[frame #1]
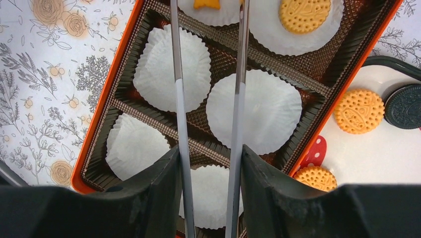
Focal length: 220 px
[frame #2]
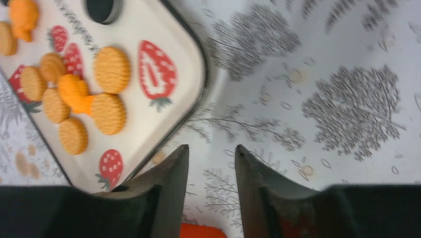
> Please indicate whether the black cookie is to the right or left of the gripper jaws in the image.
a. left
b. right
a. left
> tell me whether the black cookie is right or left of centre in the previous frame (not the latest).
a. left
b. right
b. right
